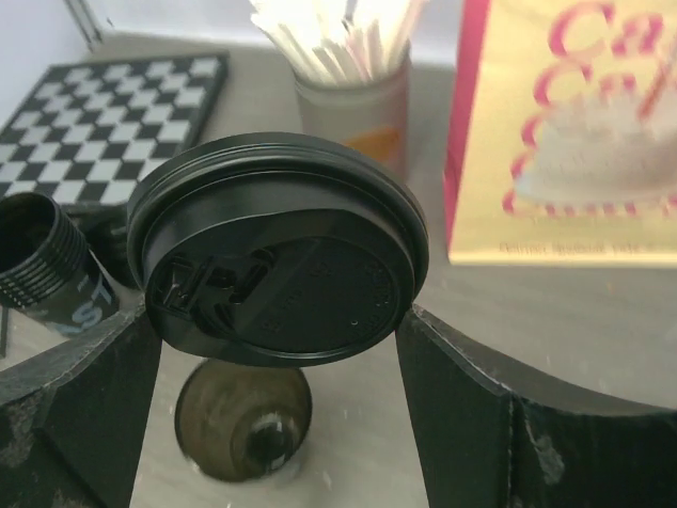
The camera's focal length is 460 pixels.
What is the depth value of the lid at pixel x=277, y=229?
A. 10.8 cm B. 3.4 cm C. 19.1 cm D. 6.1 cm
A
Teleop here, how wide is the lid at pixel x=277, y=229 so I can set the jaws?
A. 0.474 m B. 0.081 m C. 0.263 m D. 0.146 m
B
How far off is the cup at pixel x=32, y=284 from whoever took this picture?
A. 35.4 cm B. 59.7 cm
A
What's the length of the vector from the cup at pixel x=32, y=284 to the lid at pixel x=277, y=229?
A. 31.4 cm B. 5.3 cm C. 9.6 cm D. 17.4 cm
A
